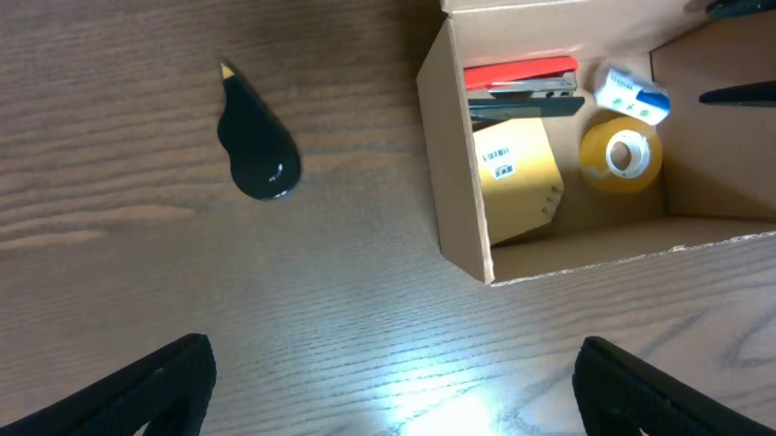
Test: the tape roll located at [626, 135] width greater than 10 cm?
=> No
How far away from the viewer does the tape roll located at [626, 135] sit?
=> 28.6 cm
